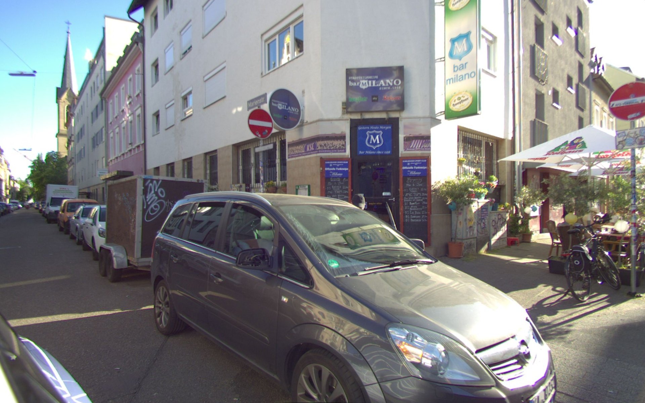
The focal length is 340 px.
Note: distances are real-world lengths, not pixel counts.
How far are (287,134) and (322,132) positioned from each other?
1387mm

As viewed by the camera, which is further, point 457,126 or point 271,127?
point 457,126

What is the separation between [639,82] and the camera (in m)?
5.13

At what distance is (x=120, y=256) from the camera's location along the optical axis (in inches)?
251

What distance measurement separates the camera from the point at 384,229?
3.21 metres

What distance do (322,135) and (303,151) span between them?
76cm

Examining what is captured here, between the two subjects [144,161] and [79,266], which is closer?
[79,266]

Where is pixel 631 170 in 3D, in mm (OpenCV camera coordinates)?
(10848, -1011, 11571)

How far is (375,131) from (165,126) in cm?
1347

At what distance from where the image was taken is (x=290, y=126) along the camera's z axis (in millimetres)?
8291

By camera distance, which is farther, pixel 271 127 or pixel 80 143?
pixel 80 143

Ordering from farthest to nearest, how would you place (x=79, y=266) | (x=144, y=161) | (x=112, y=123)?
1. (x=112, y=123)
2. (x=144, y=161)
3. (x=79, y=266)

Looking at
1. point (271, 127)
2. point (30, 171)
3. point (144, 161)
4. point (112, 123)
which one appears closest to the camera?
point (271, 127)

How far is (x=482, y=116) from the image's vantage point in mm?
9751

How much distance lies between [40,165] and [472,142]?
87899 millimetres

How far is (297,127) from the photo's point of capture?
8667mm

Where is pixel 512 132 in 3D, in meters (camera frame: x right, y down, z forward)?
(6.55, -2.21, 11.25)

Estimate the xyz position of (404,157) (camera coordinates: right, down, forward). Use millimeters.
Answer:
(2033, -966, 7813)

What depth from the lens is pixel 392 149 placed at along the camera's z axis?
799 cm

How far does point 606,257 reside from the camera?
520 centimetres

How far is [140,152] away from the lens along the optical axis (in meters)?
20.7

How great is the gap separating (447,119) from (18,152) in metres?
55.9

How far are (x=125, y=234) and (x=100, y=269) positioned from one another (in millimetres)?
1386
